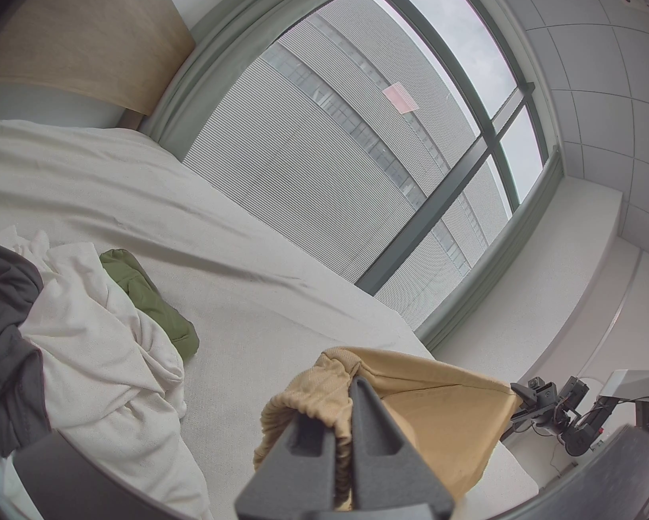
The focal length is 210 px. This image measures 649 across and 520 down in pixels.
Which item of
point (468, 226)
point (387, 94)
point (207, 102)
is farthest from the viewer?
point (468, 226)

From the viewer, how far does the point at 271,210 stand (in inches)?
45.17

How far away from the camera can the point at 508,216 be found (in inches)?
61.74

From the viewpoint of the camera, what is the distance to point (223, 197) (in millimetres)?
833

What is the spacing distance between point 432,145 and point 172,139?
1.543m

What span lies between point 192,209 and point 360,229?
1039 millimetres

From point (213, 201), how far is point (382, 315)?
3.134ft

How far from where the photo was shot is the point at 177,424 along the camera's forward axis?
0.397 ft

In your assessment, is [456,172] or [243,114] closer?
[243,114]

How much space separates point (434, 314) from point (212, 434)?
1850mm

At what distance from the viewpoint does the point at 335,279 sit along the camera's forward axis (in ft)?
3.463

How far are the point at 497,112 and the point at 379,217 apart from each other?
1465 mm

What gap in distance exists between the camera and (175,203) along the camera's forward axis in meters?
0.464

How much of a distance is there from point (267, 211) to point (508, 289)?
2.173 meters

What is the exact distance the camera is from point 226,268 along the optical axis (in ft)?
1.347

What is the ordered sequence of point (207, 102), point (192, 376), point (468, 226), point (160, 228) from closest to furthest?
1. point (192, 376)
2. point (160, 228)
3. point (207, 102)
4. point (468, 226)

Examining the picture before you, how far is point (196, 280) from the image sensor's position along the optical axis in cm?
31.9

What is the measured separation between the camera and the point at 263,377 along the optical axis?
0.255m

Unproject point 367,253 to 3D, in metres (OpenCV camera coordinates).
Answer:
(0.311, -0.051, 1.454)

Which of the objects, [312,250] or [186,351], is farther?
[312,250]

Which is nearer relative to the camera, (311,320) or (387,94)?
(311,320)

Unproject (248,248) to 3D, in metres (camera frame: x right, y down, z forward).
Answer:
(-0.219, -0.034, 0.579)

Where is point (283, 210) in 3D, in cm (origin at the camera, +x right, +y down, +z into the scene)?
(-23.9, -28.7, 116.8)
